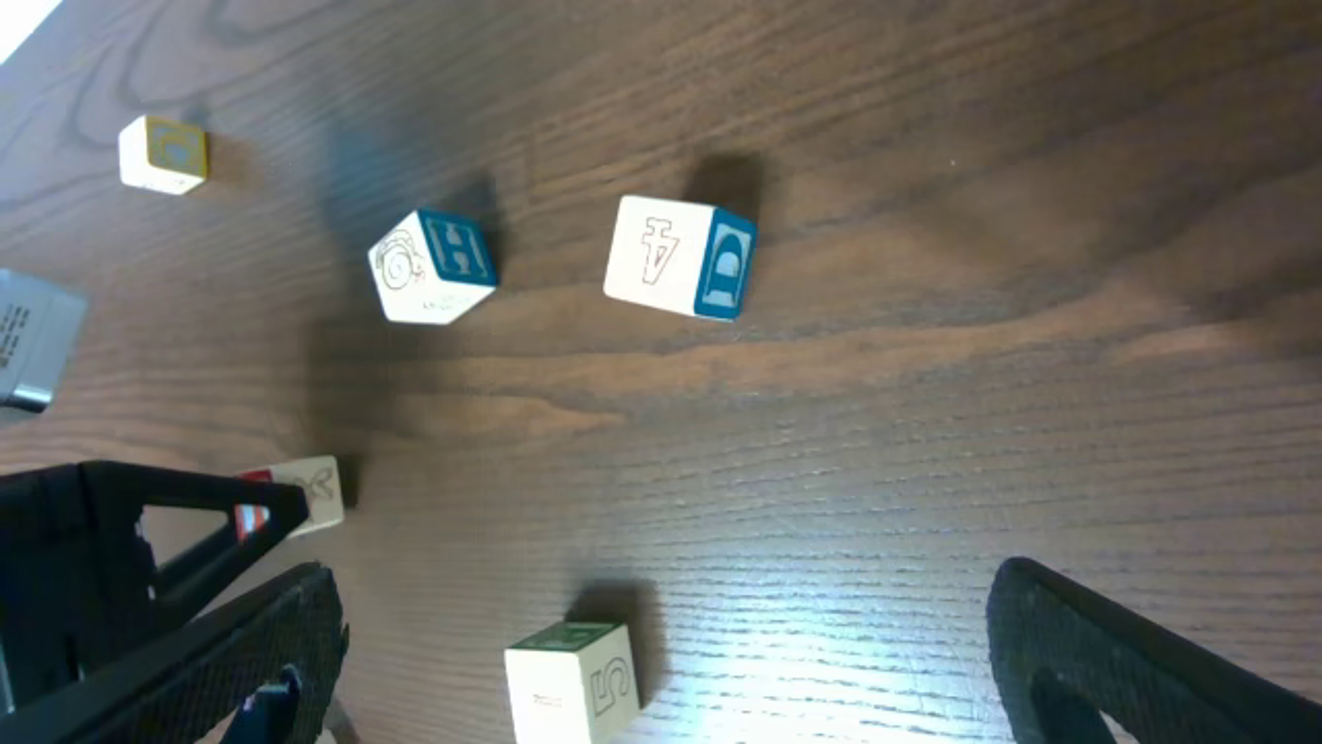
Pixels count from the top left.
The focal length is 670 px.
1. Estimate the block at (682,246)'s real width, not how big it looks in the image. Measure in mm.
29 mm
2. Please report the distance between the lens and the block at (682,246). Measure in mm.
181 mm
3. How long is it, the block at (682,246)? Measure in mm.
40 mm
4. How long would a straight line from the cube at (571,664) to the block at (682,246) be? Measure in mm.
127 mm
